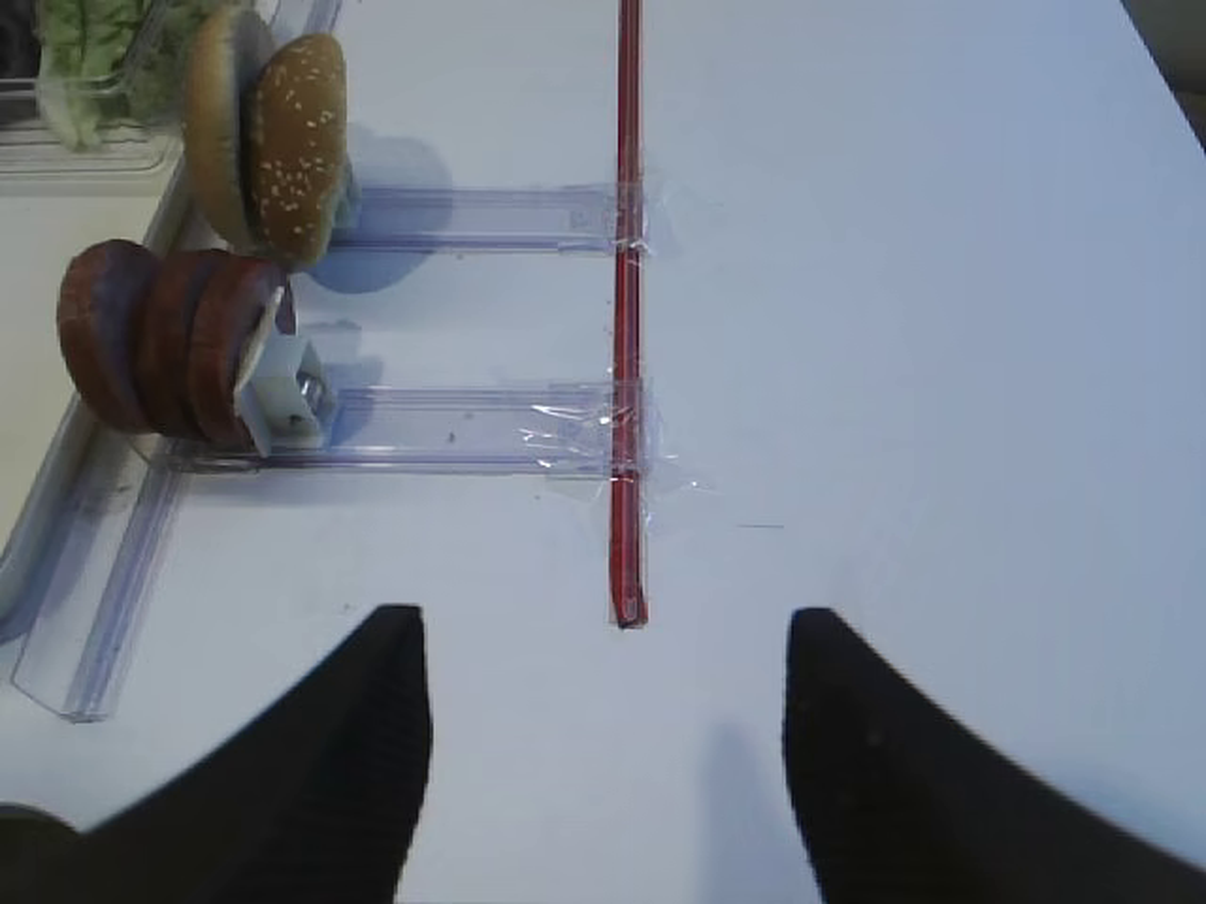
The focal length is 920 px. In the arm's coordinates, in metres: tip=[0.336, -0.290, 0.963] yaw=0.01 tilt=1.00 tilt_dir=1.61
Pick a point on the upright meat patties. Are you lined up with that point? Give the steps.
Upright meat patties: pixel (161, 339)
Going straight down, the gripper lands at: (629, 877)
Gap right in the picture ~ -0.134 m
Gap up in the picture ~ 0.135 m
Picture right, in the arm's axes = (cos(yaw), sin(yaw)) = (cos(0.01), sin(0.01)) = (1.000, 0.010)
Picture up, in the arm's axes = (-sin(yaw), cos(yaw)) = (-0.010, 1.000)
Move = gap right * picture right + gap up * picture up = -0.134 * (1.000, 0.010) + 0.135 * (-0.010, 1.000) = (-0.135, 0.134) m
Target = tip + move = (0.336, -0.290) + (-0.135, 0.134) = (0.201, -0.156) m
Distance to move = sqrt((-0.135)**2 + 0.134**2) = 0.190 m
Lined up (within 0.02 m)? 0.190 >= 0.02, so no
